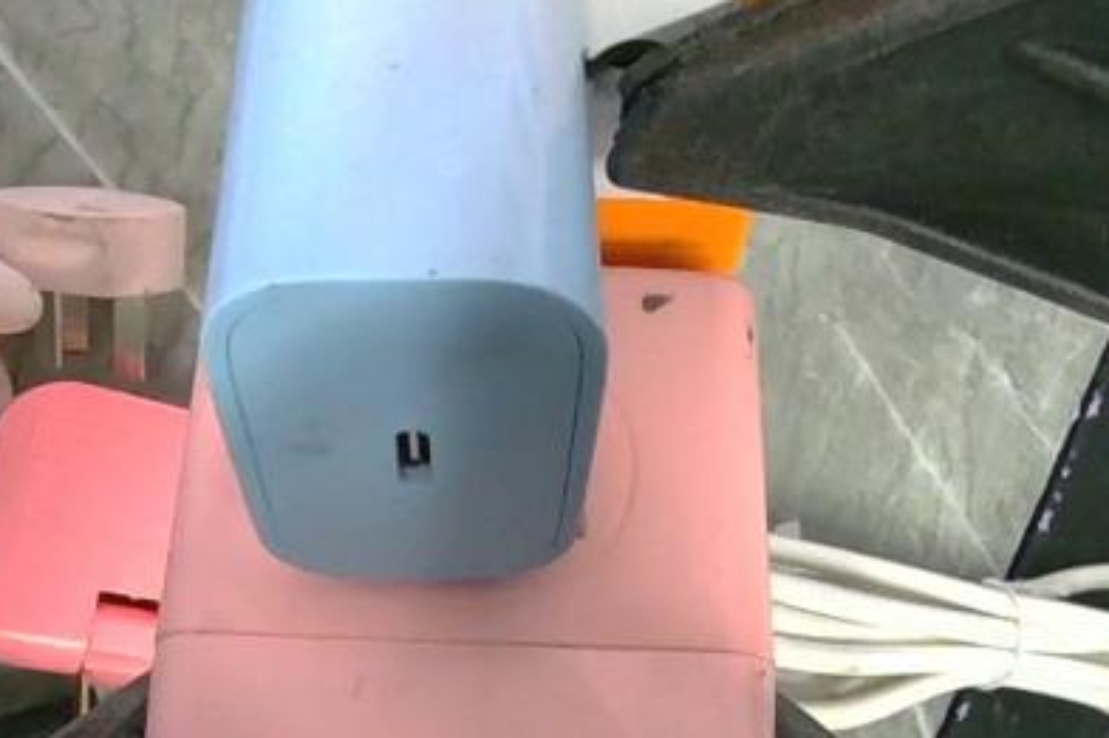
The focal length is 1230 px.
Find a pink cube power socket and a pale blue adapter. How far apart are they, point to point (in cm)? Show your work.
Pink cube power socket: pixel (462, 682), depth ~ 11.1 cm
Pale blue adapter: pixel (405, 230), depth ~ 7.8 cm
Difference across the image ~ 3.3 cm
Depth difference = 11.1 - 7.8 = 3.3 cm
Total distance = sqrt(difference across the image**2 + depth difference**2) = sqrt(3.3**2 + 3.3**2) = 4.7 cm
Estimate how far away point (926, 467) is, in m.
0.342
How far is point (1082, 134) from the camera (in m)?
0.116
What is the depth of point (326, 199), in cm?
7.9
